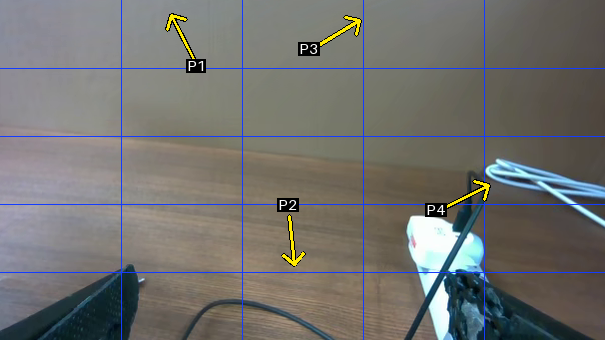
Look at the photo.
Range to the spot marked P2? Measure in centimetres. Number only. 36.5
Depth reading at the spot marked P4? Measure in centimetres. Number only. 58.4
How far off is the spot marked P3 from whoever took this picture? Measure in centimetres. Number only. 52.2
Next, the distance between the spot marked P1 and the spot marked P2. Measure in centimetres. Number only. 46.4
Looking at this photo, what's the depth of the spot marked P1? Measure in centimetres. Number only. 54.3
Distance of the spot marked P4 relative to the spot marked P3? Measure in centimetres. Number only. 36.7
